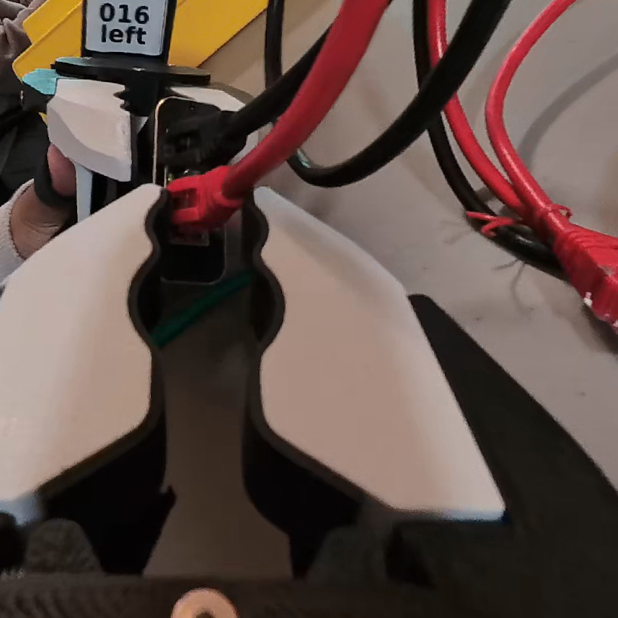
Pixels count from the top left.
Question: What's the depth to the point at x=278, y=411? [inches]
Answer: The point at x=278, y=411 has a depth from the camera of 3.1 inches.

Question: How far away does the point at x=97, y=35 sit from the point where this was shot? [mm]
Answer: Along the camera's viewing axis, the point at x=97, y=35 is 257 millimetres out.

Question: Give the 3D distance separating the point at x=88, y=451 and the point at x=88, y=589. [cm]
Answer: From the point at x=88, y=451 to the point at x=88, y=589 it is 1.8 centimetres.

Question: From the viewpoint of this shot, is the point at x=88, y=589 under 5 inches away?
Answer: yes

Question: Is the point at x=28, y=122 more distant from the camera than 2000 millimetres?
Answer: no

